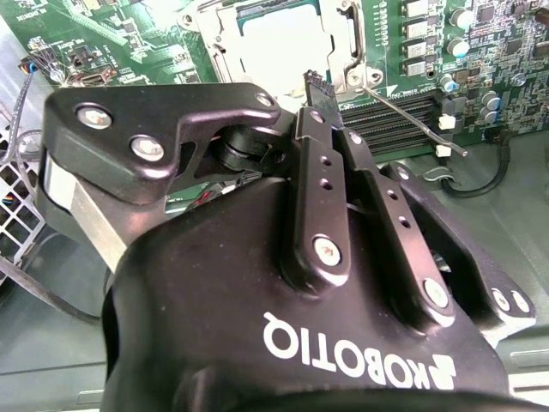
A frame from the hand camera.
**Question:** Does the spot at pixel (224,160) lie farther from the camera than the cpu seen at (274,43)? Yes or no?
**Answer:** no

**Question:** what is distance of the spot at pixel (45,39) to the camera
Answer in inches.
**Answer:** Approximately 7.3 inches.

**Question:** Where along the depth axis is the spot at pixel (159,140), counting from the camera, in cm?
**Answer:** It's 7.5 centimeters away.

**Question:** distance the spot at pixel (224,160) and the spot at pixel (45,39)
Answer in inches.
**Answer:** About 6.0 inches.

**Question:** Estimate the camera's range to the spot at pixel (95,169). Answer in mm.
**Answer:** The camera is 69 millimeters from the spot at pixel (95,169).

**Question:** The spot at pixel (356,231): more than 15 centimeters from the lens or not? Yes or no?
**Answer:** no

